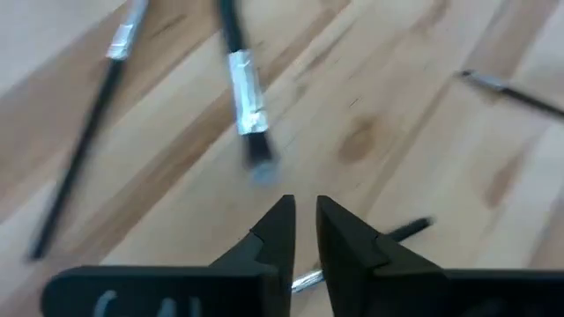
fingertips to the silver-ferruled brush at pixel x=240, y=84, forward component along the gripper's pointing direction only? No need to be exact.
7cm.
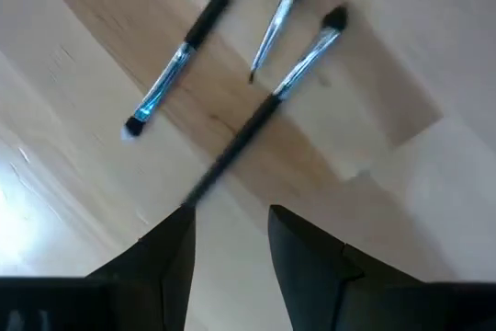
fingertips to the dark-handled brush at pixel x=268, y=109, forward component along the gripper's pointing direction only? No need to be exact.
3cm.
